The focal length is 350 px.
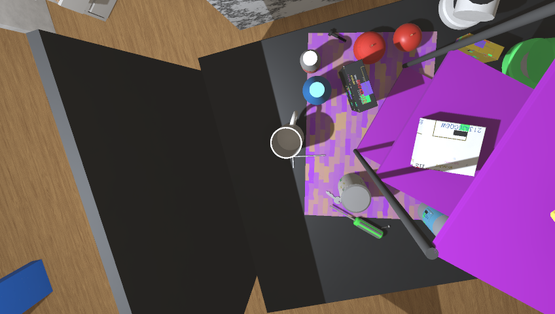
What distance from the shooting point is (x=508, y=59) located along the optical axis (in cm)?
77.1

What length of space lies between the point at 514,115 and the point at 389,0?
47.11 inches

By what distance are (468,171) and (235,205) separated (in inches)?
30.92

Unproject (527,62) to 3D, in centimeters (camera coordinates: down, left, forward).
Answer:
(-19.4, -51.4, 71.3)

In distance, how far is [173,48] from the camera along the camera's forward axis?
168.2 cm

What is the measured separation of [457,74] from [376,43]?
26.4cm

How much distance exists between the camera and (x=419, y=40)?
0.765m

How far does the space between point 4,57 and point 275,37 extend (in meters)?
1.701

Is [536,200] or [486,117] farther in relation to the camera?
[486,117]

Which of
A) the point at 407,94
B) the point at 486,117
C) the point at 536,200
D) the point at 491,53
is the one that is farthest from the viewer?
the point at 407,94

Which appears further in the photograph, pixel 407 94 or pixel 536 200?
pixel 407 94

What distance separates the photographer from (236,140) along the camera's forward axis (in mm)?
896

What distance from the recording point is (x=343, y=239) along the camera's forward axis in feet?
2.975

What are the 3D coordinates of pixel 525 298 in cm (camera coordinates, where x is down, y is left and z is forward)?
(11.6, -20.4, 28.5)

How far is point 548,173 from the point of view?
26.7 cm

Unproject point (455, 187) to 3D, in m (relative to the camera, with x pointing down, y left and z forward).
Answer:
(0.049, -0.288, 0.560)

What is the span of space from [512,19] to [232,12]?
1.135m

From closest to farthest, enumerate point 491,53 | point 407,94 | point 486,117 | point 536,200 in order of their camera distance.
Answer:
point 536,200, point 486,117, point 491,53, point 407,94

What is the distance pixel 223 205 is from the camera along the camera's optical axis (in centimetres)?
105.0

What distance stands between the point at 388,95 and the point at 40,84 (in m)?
1.786

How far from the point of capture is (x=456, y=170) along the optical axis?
52.8 centimetres

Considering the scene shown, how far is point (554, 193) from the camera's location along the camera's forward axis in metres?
0.269
